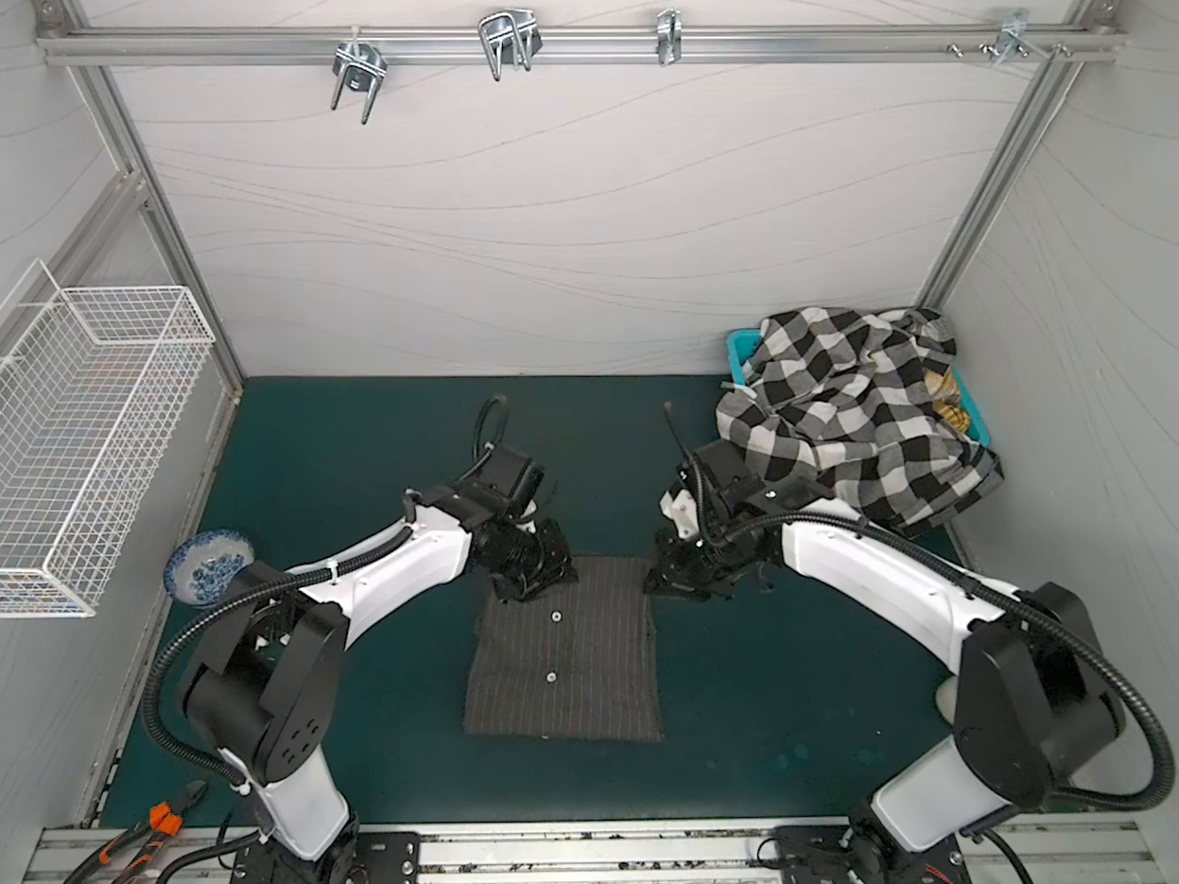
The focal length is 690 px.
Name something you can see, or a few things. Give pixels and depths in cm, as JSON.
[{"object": "teal plastic basket", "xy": [741, 343], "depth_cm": 116.9}, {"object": "yellow patterned cloth", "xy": [942, 388], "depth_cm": 108.0}, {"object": "white wire basket", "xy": [15, 488], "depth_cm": 69.5}, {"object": "orange black pliers", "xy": [166, 819], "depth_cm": 76.8}, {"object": "horizontal aluminium rail", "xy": [978, 42], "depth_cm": 81.9}, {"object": "metal double hook", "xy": [507, 37], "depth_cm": 79.2}]
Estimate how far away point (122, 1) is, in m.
0.818
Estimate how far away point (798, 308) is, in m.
1.176
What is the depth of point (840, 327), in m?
1.101
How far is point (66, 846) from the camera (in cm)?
77.8
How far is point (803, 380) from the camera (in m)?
1.082
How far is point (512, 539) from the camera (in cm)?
76.0
